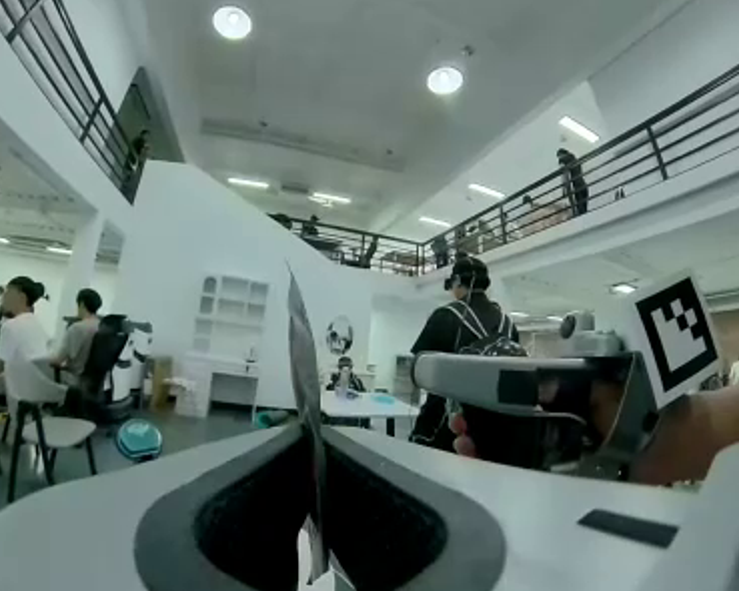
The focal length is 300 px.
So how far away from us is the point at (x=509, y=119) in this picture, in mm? roughly 5979 millimeters
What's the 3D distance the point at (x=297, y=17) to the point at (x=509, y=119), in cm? roughly 478.8 centimeters
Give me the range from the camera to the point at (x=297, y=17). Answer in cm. roughly 387.1 centimeters
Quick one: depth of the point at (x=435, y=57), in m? roughly 4.721 meters
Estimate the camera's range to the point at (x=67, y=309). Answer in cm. roughly 254.4 centimeters
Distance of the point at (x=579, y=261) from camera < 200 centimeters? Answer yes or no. no
